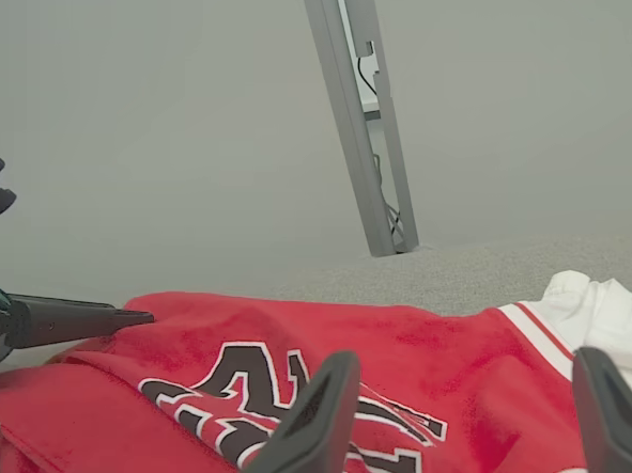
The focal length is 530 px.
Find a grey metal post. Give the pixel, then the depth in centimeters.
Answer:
(352, 107), 67.3 centimeters

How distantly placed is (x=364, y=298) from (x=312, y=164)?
0.364 metres

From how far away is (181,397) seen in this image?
25.1cm

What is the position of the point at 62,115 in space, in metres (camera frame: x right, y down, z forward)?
(-0.283, -0.134, 0.727)

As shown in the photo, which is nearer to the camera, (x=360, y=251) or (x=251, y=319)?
(x=251, y=319)

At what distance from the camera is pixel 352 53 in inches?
25.96

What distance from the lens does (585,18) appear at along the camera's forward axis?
1.902 ft

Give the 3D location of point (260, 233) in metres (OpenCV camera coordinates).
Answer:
(-0.070, -0.002, 0.744)

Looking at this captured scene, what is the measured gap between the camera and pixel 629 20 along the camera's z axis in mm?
569

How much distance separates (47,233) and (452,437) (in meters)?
0.710

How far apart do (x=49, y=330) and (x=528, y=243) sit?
0.320 metres

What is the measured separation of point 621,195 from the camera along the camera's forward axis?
0.637m

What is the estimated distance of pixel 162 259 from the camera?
30.63 inches

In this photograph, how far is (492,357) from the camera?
235 millimetres

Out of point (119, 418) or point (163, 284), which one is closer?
point (119, 418)

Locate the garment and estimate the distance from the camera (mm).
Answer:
(75,448), 248 mm

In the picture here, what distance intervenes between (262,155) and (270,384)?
0.487 metres

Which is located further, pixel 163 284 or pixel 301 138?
pixel 163 284

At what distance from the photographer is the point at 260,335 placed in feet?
0.946
